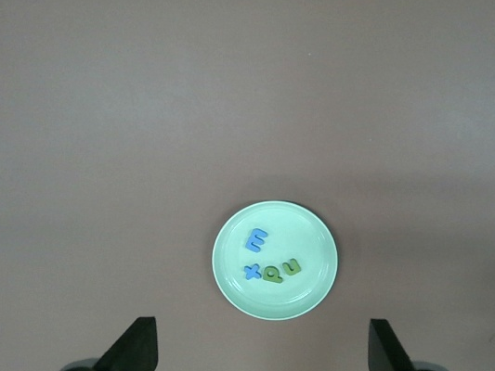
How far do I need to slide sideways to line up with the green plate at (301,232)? 3.6 cm right, approximately.
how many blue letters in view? Two
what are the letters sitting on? A mint green plate
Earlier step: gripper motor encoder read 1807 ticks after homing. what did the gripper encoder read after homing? It read 1807 ticks.
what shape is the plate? The plate is round.
